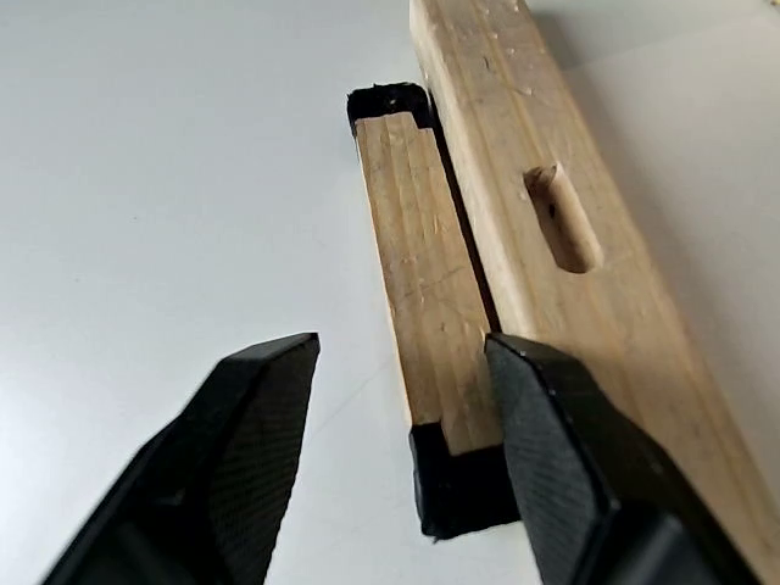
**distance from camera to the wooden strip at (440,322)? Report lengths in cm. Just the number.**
11.1

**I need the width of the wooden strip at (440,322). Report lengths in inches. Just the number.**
1.1

